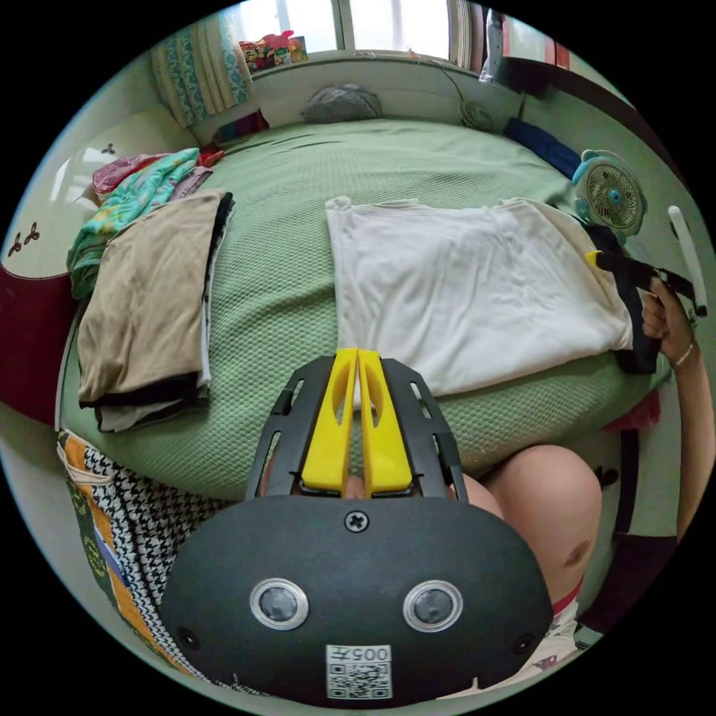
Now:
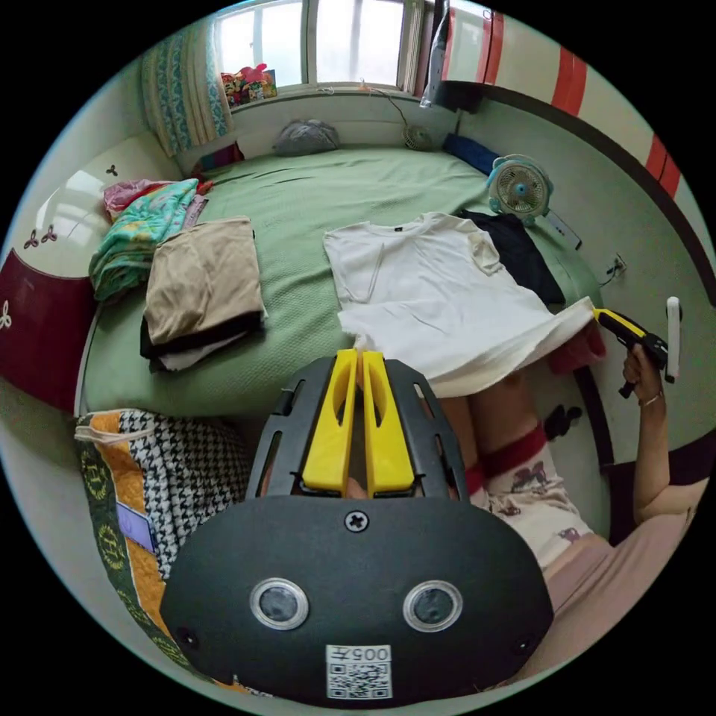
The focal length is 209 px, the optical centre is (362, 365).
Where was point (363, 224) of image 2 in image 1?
[408, 202]
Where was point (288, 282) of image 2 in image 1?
[254, 306]
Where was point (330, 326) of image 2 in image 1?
hidden
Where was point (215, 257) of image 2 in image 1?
[150, 263]
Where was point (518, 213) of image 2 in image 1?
[610, 227]
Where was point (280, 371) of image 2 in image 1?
[231, 473]
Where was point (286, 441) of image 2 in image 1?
on the gripper
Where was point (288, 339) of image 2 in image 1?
[240, 427]
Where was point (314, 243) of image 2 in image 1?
[316, 230]
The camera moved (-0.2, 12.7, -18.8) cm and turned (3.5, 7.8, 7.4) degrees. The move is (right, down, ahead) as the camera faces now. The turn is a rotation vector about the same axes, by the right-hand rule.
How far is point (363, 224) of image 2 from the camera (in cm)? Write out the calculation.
Same point in image 1: (408, 202)
Lens distortion: too large to triangulate
Depth ≈ 44.4 cm
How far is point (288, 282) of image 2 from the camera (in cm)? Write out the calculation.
Same point in image 1: (254, 306)
Lens distortion: too large to triangulate
Depth ≈ 37.0 cm
